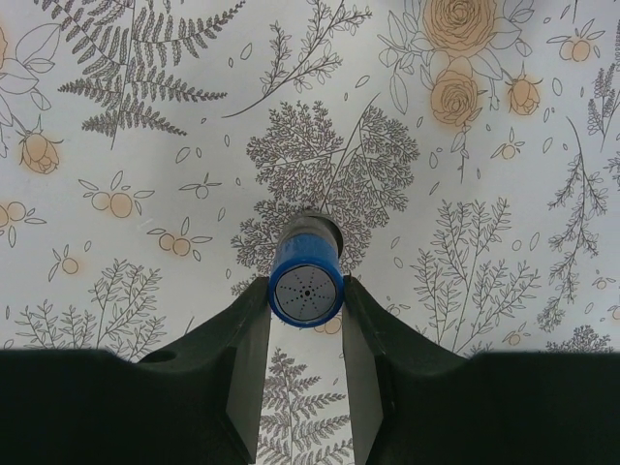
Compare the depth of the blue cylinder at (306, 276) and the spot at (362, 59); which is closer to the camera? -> The blue cylinder at (306, 276) is nearer.
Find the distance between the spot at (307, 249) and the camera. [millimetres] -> That's 139 mm.
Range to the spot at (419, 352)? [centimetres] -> It's 7.6 cm away.
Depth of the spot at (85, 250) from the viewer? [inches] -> 7.8 in, roughly.
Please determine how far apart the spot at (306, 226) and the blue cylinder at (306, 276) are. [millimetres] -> Somewhere around 44 mm.
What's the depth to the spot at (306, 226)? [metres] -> It's roughly 0.170 m from the lens.
